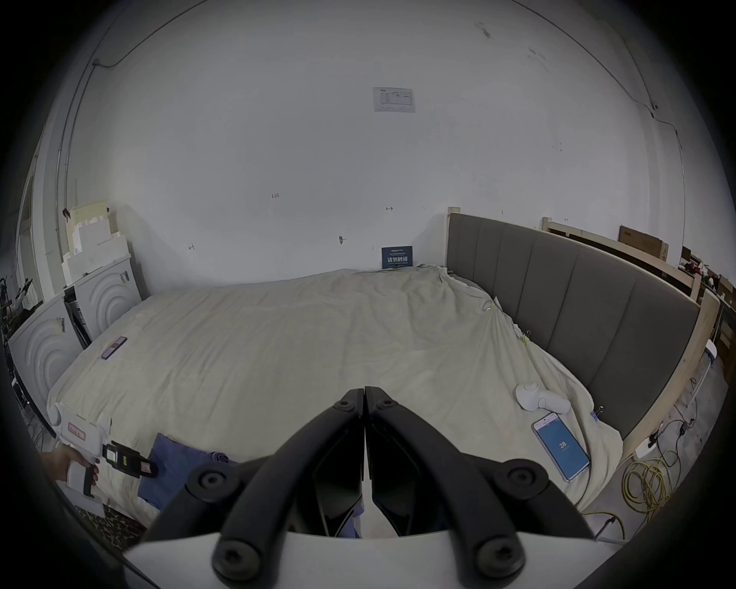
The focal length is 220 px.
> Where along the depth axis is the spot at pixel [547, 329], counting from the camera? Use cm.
That's 43.8 centimeters.
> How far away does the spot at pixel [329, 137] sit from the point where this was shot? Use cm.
It's 94.0 centimeters away.
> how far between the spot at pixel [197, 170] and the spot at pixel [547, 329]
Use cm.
Roughly 176.7 centimeters in a straight line.
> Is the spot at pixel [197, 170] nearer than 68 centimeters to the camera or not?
No.
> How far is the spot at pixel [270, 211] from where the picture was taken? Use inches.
About 42.0 inches from the camera.
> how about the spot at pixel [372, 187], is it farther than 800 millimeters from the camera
Yes.
